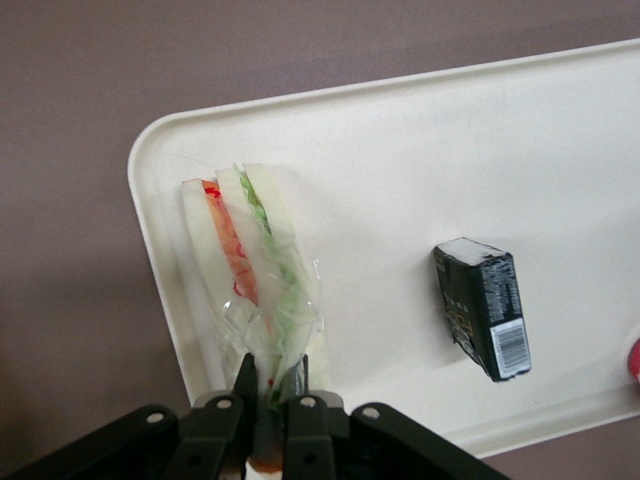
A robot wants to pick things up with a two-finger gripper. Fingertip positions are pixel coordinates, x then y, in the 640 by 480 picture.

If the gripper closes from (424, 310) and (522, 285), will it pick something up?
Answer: Yes

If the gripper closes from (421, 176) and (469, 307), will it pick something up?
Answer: No

